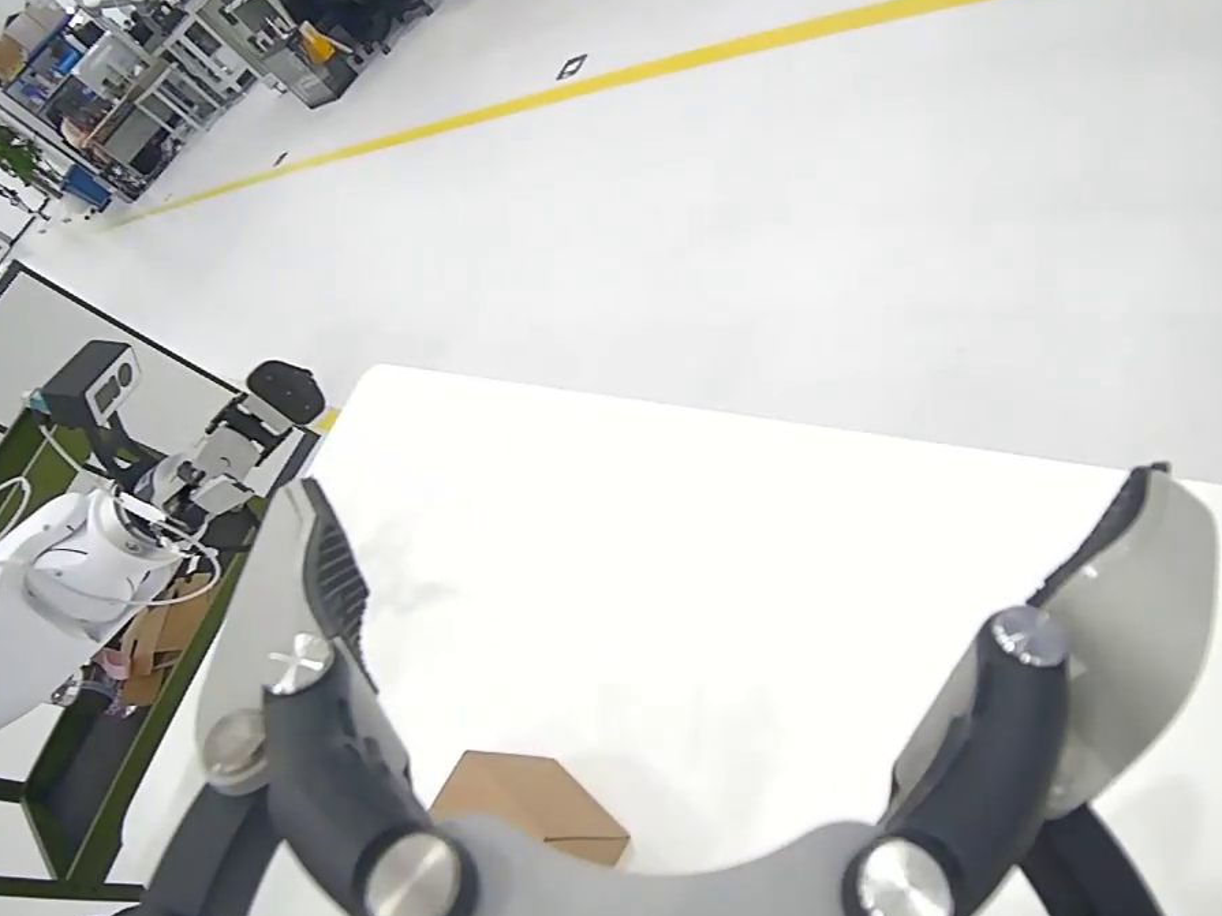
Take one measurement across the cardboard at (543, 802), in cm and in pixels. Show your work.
Actual span ≈ 10.8 cm
Edges: (448, 777), (617, 822)
Apparent span = √((617 - 448)² + (822 - 777)²) = 175 px
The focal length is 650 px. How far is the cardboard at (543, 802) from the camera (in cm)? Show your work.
Distance from the camera = focal length · actual span / apparent span = 650 · 10.8 / 175 = 40.1 cm
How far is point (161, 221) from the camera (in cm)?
416.7
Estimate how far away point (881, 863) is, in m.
0.058
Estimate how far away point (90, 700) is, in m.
1.035
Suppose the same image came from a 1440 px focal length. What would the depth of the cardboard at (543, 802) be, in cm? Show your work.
Distance from the camera = focal length · actual span / apparent span = 1440 · 10.8 / 175 = 88.9 cm
